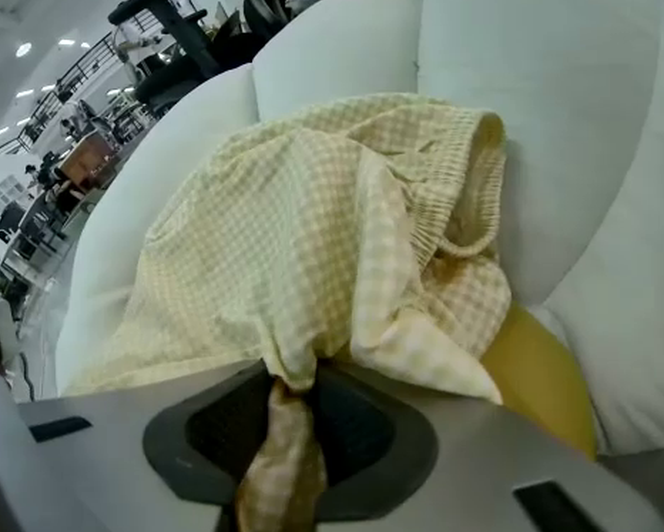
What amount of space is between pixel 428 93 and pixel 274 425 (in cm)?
25.0

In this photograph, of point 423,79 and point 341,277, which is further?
point 423,79

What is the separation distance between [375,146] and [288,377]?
5.30 inches

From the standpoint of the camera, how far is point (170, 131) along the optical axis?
0.201 metres

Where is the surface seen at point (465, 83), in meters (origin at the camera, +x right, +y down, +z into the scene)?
(0.106, -0.132, 0.121)

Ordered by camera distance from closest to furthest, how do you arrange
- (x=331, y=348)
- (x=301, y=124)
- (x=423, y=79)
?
(x=331, y=348) → (x=301, y=124) → (x=423, y=79)

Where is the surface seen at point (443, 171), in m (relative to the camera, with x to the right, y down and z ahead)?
(0.061, -0.049, 0.106)

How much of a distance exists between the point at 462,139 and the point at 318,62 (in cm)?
18.4

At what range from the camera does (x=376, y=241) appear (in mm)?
101

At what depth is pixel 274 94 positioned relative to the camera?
7.98 inches

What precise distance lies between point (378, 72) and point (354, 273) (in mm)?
192

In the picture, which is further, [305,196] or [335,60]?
[335,60]

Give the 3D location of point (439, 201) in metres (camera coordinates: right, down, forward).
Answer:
(0.063, -0.036, 0.119)

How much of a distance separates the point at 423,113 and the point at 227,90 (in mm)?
270

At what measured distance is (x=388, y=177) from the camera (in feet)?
0.357

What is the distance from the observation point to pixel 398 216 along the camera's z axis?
10.6 centimetres

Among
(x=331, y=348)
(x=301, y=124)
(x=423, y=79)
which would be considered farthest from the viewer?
(x=423, y=79)

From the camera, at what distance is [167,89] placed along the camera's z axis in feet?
1.447

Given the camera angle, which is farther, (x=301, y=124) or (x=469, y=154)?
(x=301, y=124)

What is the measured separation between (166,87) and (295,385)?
2.884 ft

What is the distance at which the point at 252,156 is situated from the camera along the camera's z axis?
0.401 ft

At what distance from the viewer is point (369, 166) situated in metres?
0.109

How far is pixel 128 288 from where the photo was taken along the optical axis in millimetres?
165
